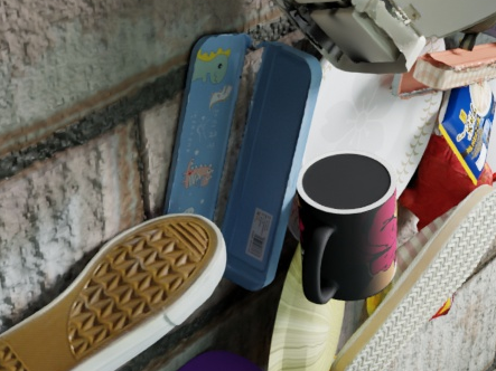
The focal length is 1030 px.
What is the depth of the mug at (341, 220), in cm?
84.8
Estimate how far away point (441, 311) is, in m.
1.18
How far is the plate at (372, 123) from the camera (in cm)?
92.6
